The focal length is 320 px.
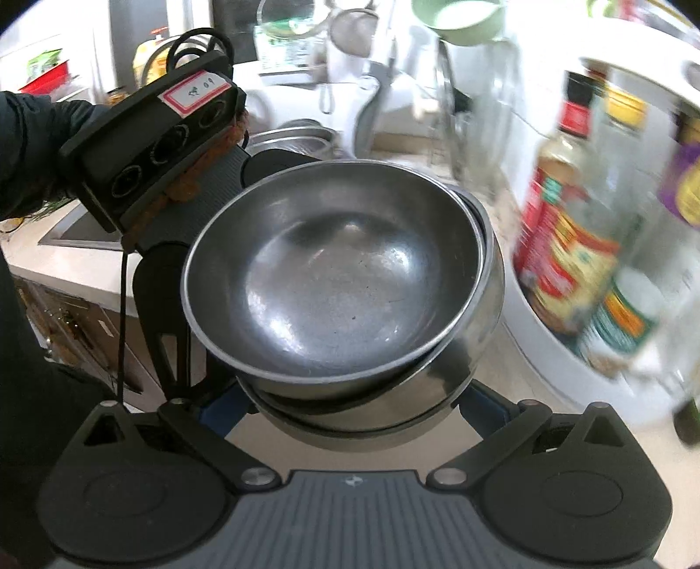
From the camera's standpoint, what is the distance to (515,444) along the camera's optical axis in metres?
0.064

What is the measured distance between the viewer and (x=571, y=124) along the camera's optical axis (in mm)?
200

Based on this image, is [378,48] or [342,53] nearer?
[378,48]

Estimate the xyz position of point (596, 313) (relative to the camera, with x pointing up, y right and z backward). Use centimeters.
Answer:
(-0.8, 21.2, -22.6)

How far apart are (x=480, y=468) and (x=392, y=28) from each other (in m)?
0.740

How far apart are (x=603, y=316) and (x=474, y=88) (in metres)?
0.442

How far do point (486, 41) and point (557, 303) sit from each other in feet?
1.520

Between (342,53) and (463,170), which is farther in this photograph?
(342,53)

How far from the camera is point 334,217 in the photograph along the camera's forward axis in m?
0.142

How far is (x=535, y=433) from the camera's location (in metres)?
0.067

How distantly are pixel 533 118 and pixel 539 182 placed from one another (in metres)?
0.205

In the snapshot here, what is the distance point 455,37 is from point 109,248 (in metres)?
0.700

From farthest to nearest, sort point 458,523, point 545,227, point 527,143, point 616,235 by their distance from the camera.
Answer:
point 527,143, point 545,227, point 616,235, point 458,523

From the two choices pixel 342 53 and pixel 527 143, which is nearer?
pixel 527 143

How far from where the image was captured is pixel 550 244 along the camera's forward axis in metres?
0.239

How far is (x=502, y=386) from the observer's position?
27.8 cm

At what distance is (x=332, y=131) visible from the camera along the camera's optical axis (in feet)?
1.674

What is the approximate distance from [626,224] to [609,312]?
0.244 ft

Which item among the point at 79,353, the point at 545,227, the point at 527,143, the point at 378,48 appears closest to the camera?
the point at 545,227

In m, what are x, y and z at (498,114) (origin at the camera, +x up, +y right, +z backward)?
(0.293, 0.227, -0.408)

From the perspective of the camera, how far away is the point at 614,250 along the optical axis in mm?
187

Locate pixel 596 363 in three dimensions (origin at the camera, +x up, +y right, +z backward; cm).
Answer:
(-5.3, 21.8, -22.9)

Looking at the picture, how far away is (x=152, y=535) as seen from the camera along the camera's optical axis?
35 mm
